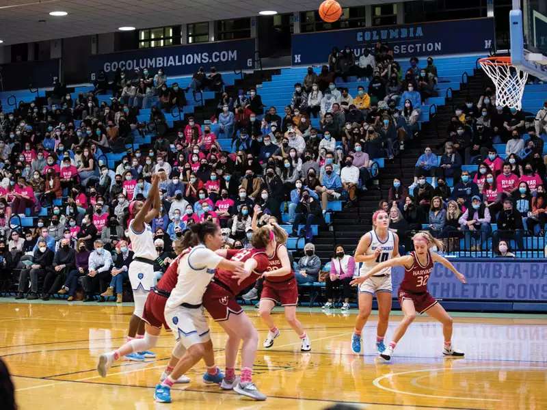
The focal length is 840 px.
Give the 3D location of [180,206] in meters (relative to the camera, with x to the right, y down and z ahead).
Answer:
(-2.48, 0.03, 22.38)

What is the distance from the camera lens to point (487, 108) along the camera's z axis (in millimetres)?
22422

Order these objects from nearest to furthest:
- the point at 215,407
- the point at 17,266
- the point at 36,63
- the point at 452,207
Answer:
the point at 215,407 < the point at 452,207 < the point at 17,266 < the point at 36,63

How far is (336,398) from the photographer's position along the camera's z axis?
847cm

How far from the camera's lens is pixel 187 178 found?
933 inches

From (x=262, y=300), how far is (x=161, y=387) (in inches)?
143

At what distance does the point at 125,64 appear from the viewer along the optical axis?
107 feet

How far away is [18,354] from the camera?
39.0 ft

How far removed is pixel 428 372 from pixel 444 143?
40.8ft

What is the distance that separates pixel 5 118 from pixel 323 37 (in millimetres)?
12431

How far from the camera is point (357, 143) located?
22.2m

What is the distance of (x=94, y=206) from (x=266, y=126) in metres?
5.51

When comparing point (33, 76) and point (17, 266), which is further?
point (33, 76)

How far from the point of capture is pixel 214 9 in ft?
88.4

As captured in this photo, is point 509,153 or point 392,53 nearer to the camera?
point 509,153

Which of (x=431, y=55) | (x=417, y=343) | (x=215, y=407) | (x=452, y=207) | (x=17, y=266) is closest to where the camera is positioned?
(x=215, y=407)

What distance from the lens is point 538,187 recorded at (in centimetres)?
1902

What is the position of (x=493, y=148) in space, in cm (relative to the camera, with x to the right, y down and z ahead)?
(543, -139, 2078)

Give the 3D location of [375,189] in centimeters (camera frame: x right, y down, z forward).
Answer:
(266, -40, 2192)

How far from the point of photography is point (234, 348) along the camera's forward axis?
8961 millimetres

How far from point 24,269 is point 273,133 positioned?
7.90 metres

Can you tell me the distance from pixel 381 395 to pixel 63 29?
963 inches

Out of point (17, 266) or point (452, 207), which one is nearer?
point (452, 207)
